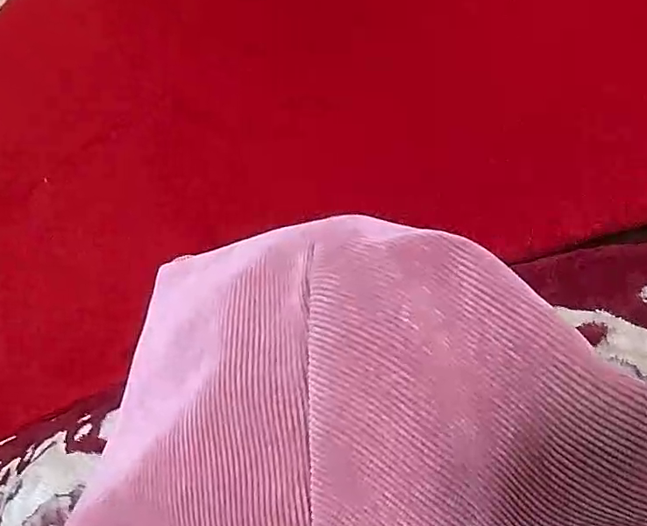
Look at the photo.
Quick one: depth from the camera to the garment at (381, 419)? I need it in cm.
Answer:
Approx. 12.0 cm.
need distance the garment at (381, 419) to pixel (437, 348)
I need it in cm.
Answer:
Approx. 2.2 cm.
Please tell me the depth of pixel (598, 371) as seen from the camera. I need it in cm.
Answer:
Approx. 10.9 cm.
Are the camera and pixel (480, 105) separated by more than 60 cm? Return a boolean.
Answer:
False
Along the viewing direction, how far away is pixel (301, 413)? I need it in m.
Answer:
Approx. 0.128 m.
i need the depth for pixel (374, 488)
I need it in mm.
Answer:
Approx. 112 mm.
